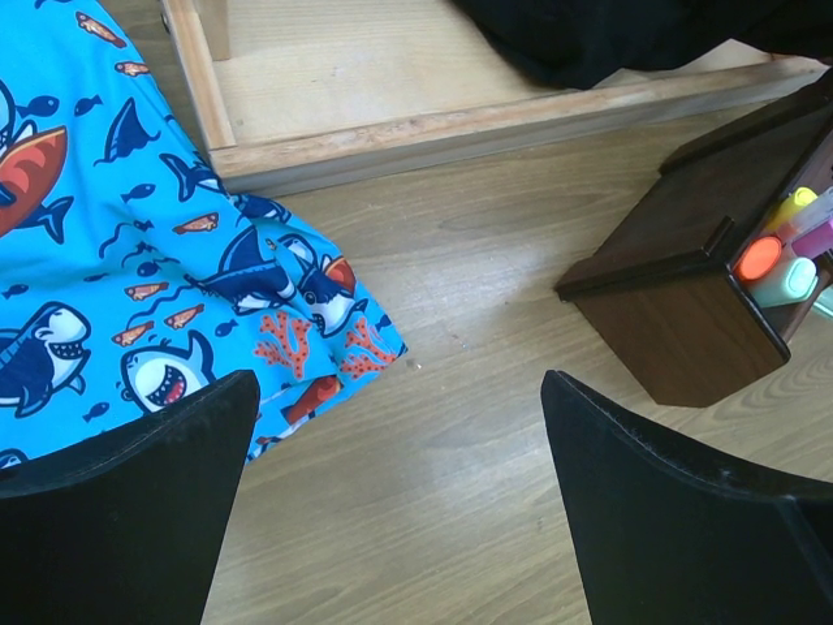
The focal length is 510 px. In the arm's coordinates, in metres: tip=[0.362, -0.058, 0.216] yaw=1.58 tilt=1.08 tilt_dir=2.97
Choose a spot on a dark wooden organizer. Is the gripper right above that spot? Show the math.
Dark wooden organizer: at (660, 293)
Spot straight below the gripper: (316, 397)
Offset right in the image ≈ 0.204 m
Offset up in the image ≈ 0.064 m
Image right, in the arm's axes = (cos(yaw), sin(yaw)) = (cos(1.58), sin(1.58)) = (-0.009, 1.000)
Image up, in the arm's axes = (-sin(yaw), cos(yaw)) = (-1.000, -0.009)
Move = offset right · image right + offset up · image up = 0.204 · (-0.009, 1.000) + 0.064 · (-1.000, -0.009) = (-0.066, 0.203) m
Goal = tip + move = (0.362, -0.058) + (-0.066, 0.203) = (0.296, 0.145) m
Length of the move = √((-0.066)² + 0.203²) = 0.213 m
Lined up (within 0.02 m)? 0.213 ≥ 0.02, so no
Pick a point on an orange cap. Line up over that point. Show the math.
Orange cap: at (762, 254)
Spot straight below the gripper: (316, 397)
Offset right in the image ≈ 0.220 m
Offset up in the image ≈ 0.075 m
Image right, in the arm's axes = (cos(yaw), sin(yaw)) = (cos(1.58), sin(1.58)) = (-0.009, 1.000)
Image up, in the arm's axes = (-sin(yaw), cos(yaw)) = (-1.000, -0.009)
Move = offset right · image right + offset up · image up = 0.220 · (-0.009, 1.000) + 0.075 · (-1.000, -0.009) = (-0.077, 0.219) m
Goal = tip + move = (0.362, -0.058) + (-0.077, 0.219) = (0.285, 0.161) m
Length of the move = √((-0.077)² + 0.219²) = 0.232 m
Lined up before moving (within 0.02 m)? 0.232 ≥ 0.02, so no
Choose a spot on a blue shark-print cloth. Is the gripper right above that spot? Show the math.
Blue shark-print cloth: at (151, 283)
Spot straight below the gripper: (316, 397)
Offset right in the image ≈ -0.100 m
Offset up in the image ≈ 0.067 m
Image right, in the arm's axes = (cos(yaw), sin(yaw)) = (cos(1.58), sin(1.58)) = (-0.009, 1.000)
Image up, in the arm's axes = (-sin(yaw), cos(yaw)) = (-1.000, -0.009)
Move = offset right · image right + offset up · image up = -0.100 · (-0.009, 1.000) + 0.067 · (-1.000, -0.009) = (-0.066, -0.101) m
Goal = tip + move = (0.362, -0.058) + (-0.066, -0.101) = (0.296, -0.159) m
Length of the move = √((-0.066)² + (-0.101)²) = 0.121 m
Lined up (within 0.02 m)? 0.121 ≥ 0.02, so no
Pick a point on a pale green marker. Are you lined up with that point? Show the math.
Pale green marker: at (790, 283)
Spot straight below the gripper: (316, 397)
Offset right in the image ≈ 0.223 m
Offset up in the image ≈ 0.056 m
Image right, in the arm's axes = (cos(yaw), sin(yaw)) = (cos(1.58), sin(1.58)) = (-0.009, 1.000)
Image up, in the arm's axes = (-sin(yaw), cos(yaw)) = (-1.000, -0.009)
Move = offset right · image right + offset up · image up = 0.223 · (-0.009, 1.000) + 0.056 · (-1.000, -0.009) = (-0.058, 0.222) m
Goal = tip + move = (0.362, -0.058) + (-0.058, 0.222) = (0.304, 0.164) m
Length of the move = √((-0.058)² + 0.222²) = 0.229 m
Lined up (within 0.02 m)? 0.229 ≥ 0.02, so no
